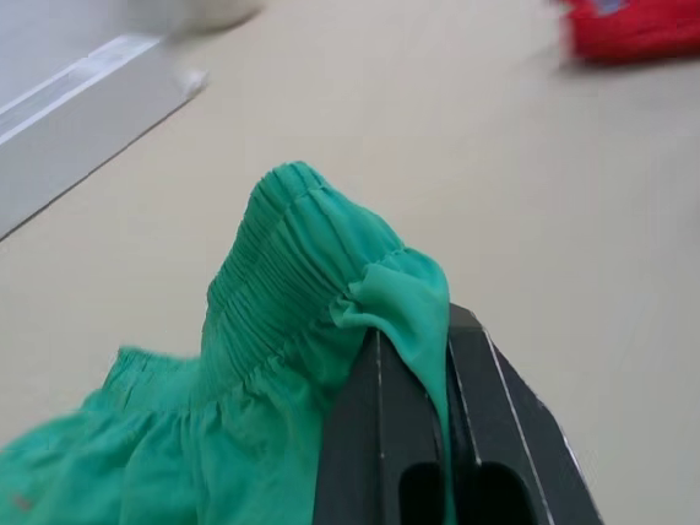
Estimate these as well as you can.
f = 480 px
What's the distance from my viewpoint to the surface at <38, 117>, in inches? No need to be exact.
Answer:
Somewhere near 19 in.
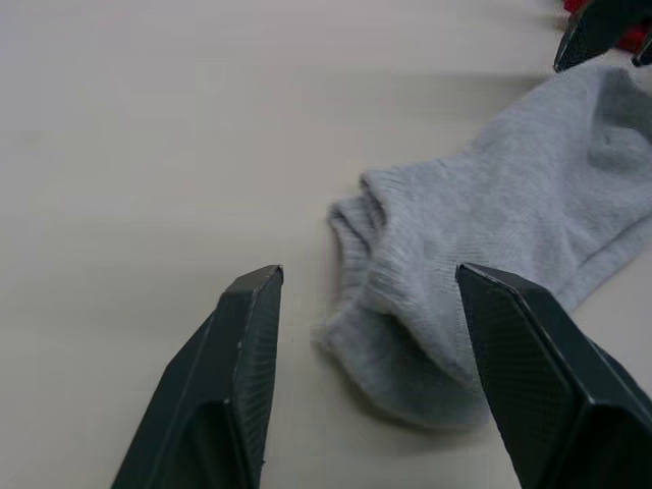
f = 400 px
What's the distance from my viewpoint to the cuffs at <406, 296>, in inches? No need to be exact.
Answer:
Somewhere near 4 in.
